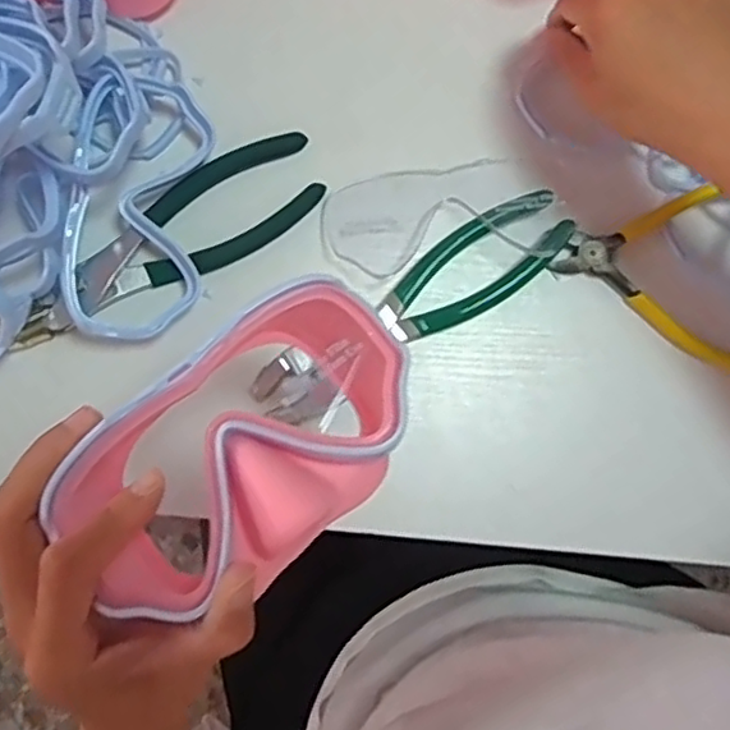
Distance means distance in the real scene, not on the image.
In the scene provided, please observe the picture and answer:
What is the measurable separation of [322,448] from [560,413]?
0.211 m

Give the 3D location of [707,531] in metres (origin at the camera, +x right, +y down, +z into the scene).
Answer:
(0.179, 0.086, 0.458)

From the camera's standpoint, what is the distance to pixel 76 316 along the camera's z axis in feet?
1.264

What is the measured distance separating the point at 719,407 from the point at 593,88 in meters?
0.192

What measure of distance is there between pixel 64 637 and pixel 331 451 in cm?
11.3

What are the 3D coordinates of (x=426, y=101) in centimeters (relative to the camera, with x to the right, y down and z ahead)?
(4.0, -17.9, 50.6)

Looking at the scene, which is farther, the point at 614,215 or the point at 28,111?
the point at 614,215

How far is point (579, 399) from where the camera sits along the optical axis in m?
0.456

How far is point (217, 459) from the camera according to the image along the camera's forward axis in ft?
0.912

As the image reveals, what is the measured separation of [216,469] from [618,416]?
0.866 ft

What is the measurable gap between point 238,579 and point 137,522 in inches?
1.57

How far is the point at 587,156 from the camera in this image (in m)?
0.452

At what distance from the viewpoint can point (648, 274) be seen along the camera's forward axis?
0.455m

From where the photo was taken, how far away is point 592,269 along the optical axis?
17.82 inches

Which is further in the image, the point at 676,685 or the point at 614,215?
the point at 614,215

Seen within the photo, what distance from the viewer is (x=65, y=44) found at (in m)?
0.357

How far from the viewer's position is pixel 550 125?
45.0 cm

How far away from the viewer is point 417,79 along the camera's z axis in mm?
500

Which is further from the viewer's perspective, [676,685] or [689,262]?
[689,262]

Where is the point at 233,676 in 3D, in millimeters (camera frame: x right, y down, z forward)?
(-111, 249, 635)

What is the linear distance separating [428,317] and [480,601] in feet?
0.609
